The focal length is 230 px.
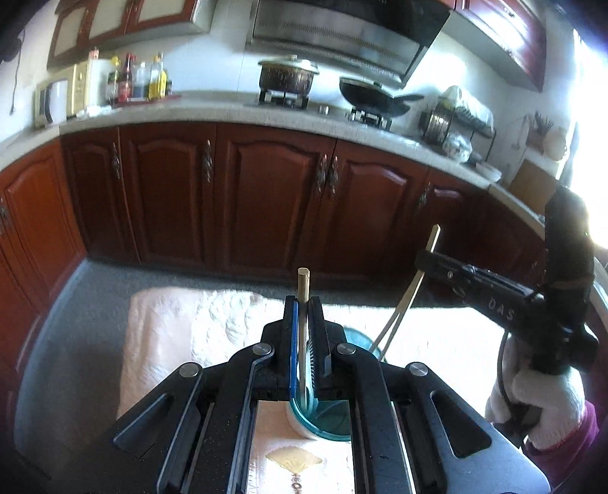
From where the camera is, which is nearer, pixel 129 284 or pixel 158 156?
pixel 158 156

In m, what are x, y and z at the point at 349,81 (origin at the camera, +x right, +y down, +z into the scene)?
(0.194, -0.673, 0.755)

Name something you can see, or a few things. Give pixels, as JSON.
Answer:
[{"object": "round wooden chopstick", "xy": [303, 289]}]

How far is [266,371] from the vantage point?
0.074 m

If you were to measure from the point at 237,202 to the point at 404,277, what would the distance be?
35.03 inches

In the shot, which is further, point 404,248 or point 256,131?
point 404,248

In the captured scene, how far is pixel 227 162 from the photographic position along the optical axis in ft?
2.355

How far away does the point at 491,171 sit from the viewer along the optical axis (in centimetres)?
85.9

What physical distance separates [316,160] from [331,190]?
4.91 inches

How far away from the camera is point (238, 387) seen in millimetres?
60

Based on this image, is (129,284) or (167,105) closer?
(167,105)

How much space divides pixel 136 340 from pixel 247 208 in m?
0.635

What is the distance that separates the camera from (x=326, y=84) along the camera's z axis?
1006 millimetres

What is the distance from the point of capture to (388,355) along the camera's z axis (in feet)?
1.139

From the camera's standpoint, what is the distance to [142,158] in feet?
2.151

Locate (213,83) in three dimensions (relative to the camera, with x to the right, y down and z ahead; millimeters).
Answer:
(-457, -865, 937)

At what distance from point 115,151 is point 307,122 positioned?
708mm

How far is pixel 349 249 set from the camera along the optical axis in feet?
3.242
